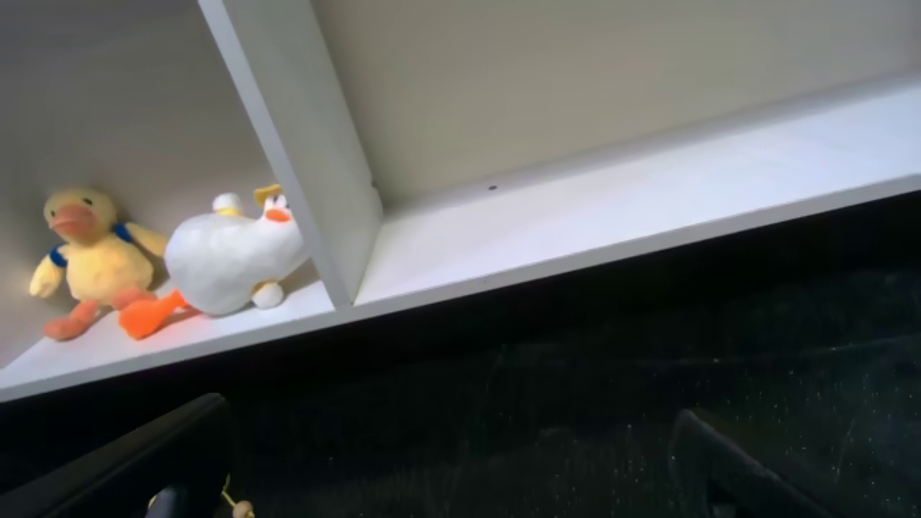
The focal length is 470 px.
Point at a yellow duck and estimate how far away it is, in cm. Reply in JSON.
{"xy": [101, 259], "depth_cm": 41.2}
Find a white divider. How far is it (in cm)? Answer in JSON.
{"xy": [266, 29], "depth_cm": 29.2}
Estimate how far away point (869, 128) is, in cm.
36.1
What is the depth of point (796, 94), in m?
0.468
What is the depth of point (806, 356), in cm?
29.7
